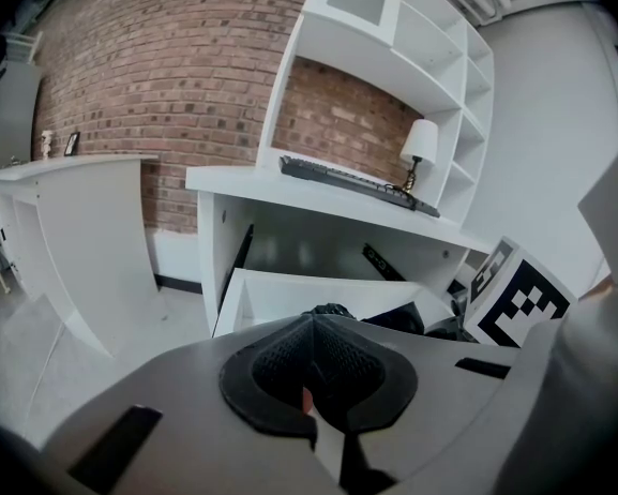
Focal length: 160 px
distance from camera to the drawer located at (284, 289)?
about 21.2 centimetres
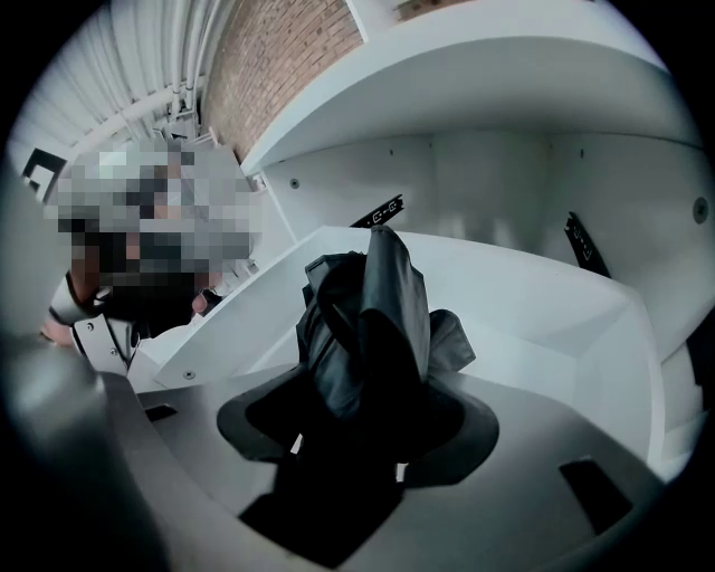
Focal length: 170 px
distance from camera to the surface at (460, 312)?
about 15.2 centimetres
